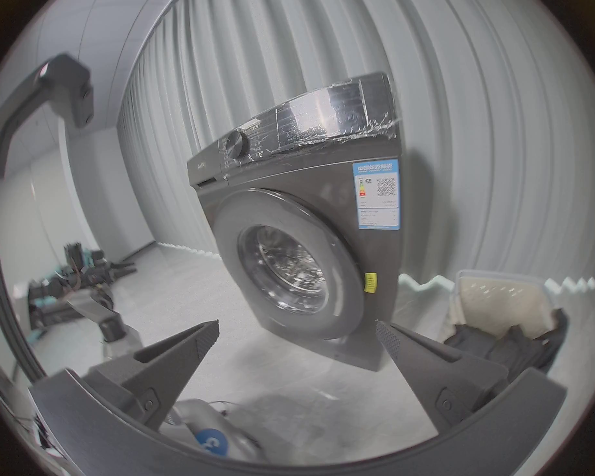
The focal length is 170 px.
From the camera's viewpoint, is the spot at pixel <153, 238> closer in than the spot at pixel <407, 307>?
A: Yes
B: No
B
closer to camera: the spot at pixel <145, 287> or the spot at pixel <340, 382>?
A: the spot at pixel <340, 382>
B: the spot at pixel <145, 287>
A
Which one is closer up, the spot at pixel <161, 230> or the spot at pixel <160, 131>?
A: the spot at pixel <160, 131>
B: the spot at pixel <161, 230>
A
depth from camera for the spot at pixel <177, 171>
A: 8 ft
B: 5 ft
B
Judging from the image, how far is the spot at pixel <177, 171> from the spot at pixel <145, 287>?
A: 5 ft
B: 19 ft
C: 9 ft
A
